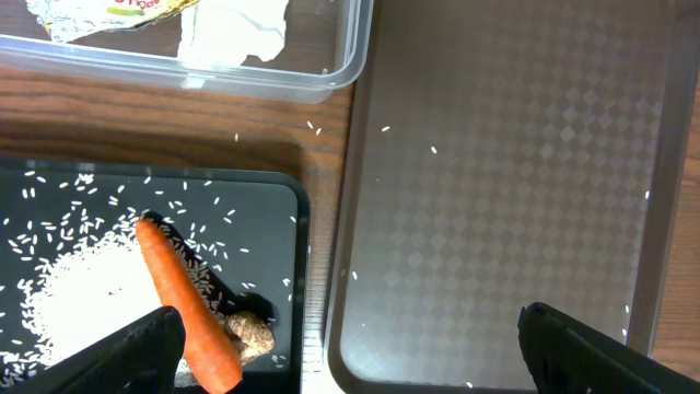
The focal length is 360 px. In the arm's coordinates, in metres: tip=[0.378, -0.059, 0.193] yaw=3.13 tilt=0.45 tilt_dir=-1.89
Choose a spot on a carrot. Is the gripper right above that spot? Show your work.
Carrot: pixel (212, 356)
Going straight down, the gripper lands at: (316, 230)
Offset right in the image ≈ -0.072 m
Offset up in the image ≈ -0.080 m
Image right, in the arm's axes = (cos(yaw), sin(yaw)) = (cos(3.13), sin(3.13)) = (-1.000, 0.012)
Image up, in the arm's axes = (-sin(yaw), cos(yaw)) = (-0.012, -1.000)
Move = offset right × image right + offset up × image up = -0.072 × (-1.000, 0.012) + (-0.080) × (-0.012, -1.000) = (0.073, 0.079) m
Target = tip + move = (0.378, -0.059) + (0.073, 0.079) = (0.451, 0.020) m
Length of the move = √(0.073² + 0.079²) = 0.108 m
Lined up (within 0.02 m)? 0.108 ≥ 0.02, so no
